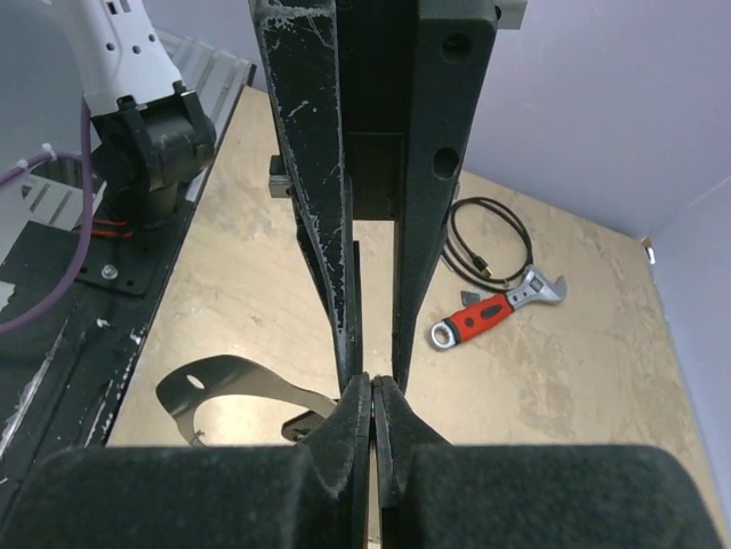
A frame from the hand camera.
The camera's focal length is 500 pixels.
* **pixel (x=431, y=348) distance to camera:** 56.7 centimetres
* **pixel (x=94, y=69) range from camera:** 37.4 centimetres
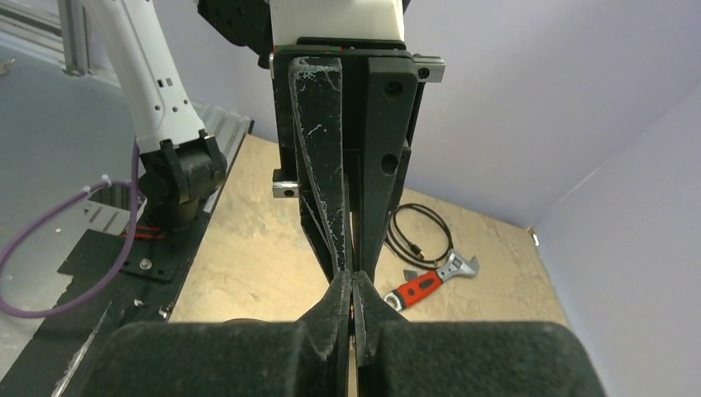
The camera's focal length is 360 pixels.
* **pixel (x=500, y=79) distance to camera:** 66.7 centimetres
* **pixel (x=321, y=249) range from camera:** 20.0 centimetres
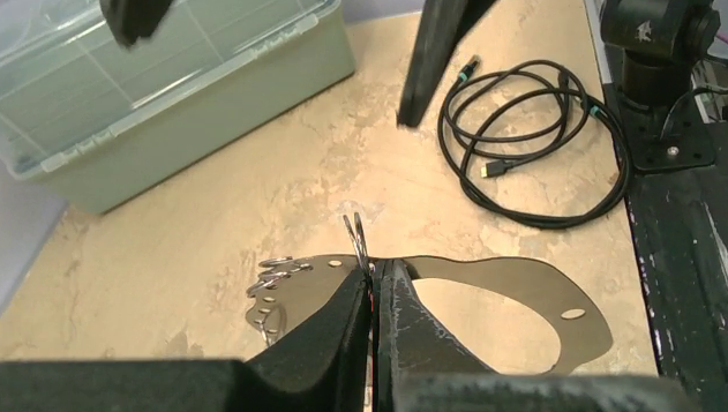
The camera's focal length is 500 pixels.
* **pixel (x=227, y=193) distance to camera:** 62.2 centimetres
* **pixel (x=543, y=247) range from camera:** 43.9 centimetres
